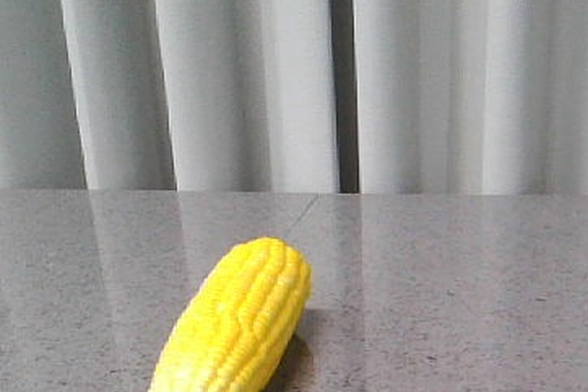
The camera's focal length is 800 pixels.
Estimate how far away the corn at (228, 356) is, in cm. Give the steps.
Actual size ≈ 4.6 cm
Opposite edges: (174, 326), (269, 379)
Apparent size = √((269 - 174)² + (379 - 326)²) = 109 px
Distance from the camera = focal length · actual size / apparent size = 800 · 4.6 / 109 = 33.8 cm
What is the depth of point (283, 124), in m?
0.733
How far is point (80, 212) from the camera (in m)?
0.688
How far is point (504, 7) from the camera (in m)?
0.662
